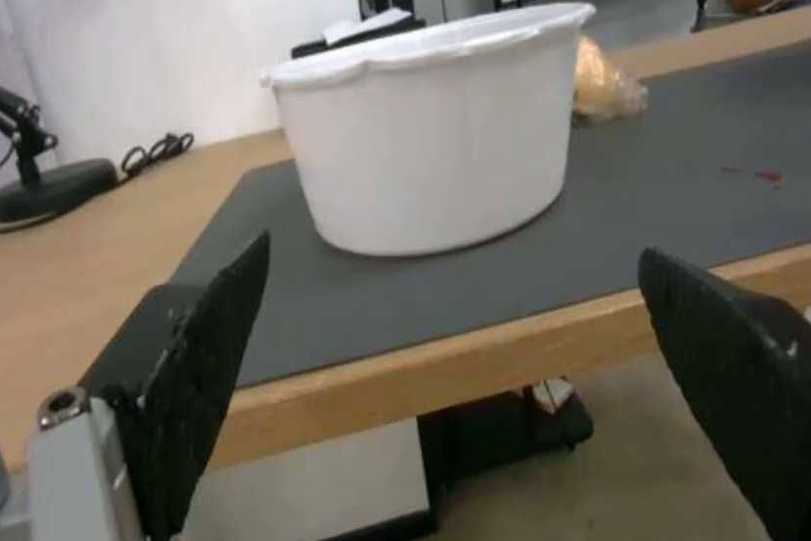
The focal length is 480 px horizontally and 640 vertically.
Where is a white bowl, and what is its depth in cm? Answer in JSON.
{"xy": [431, 134], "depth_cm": 26.5}
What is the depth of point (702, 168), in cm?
34.8
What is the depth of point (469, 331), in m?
0.241
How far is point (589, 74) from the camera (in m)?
0.471
